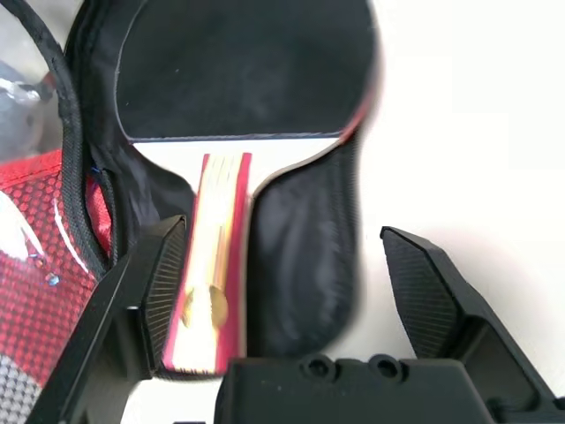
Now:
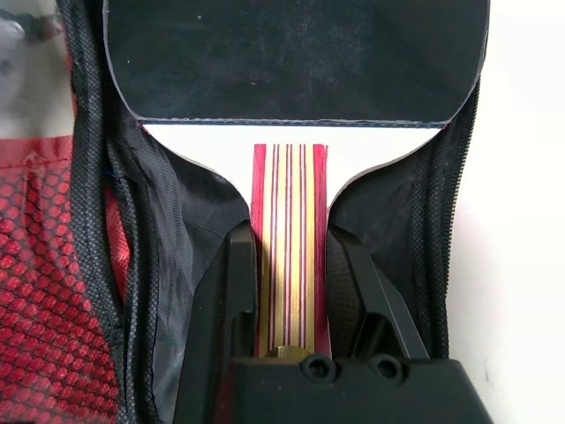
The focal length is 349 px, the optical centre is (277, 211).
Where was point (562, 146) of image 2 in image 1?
[439, 95]
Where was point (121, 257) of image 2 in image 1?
[105, 227]
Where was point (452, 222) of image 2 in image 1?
[358, 169]
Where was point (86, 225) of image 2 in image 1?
[79, 207]
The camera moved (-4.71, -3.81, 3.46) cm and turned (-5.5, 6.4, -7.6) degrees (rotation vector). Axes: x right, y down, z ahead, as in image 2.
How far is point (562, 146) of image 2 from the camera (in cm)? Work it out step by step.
Same point in image 1: (439, 95)
Lens distortion: small
Corrected for the turn = (439, 95) rotated by (5.5, -6.4, 7.6) degrees = (414, 83)
Parallax in x = 414 − 562 = -148 px
Pixels from centre = 414 − 277 = 137 px
Depth = (focal length × move right − pixels from centre × move ahead) / parallax = (349 × (-4.71) − 137 × 3.46) / (-148) = (-1643.79 − 474.02) / (-148) = -2117.81 / (-148) = 14.3 cm
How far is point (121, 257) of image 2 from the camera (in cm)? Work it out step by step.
Same point in image 1: (105, 227)
Lens distortion: small
Corrected for the turn = (105, 227) rotated by (5.5, -6.4, 7.6) degrees = (54, 166)
Parallax in y = 166 − 257 = -91 px
Pixels from centre = 166 − 211 = -45 px
Depth = (focal length × move down − pixels from centre × move ahead) / parallax = (349 × (-3.81) − (-45) × 3.46) / (-91) = (-1329.69 − (-155.7)) / (-91) = -1173.99 / (-91) = 12.9 cm
